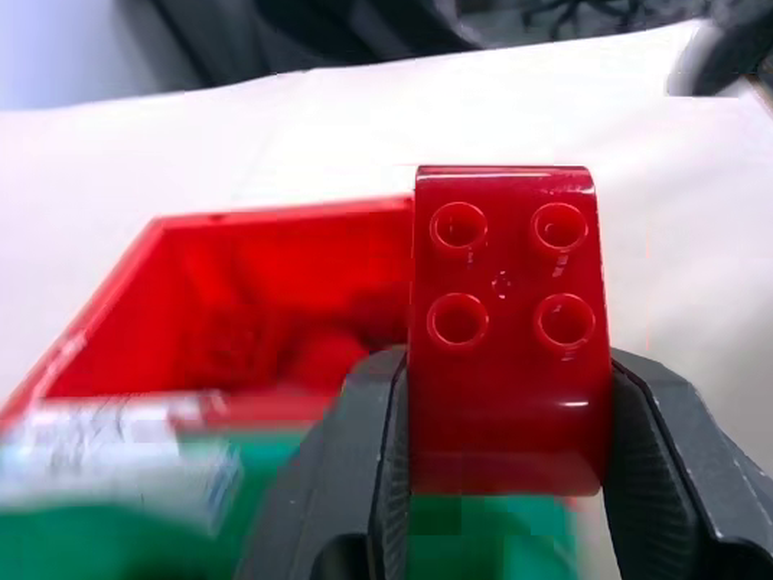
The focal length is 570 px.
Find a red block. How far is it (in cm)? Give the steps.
Location: (508, 355)
Opposite edges: (509, 168), (509, 492)
Size in pixels = 492 - 168 = 324 px
Physical size ~ 5.3 cm
Depth = focal length * physical size / size in pixels = 570 * 5.3 / 324 = 9.3 cm
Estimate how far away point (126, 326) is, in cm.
22.7
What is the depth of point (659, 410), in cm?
7.1
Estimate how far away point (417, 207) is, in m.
0.094
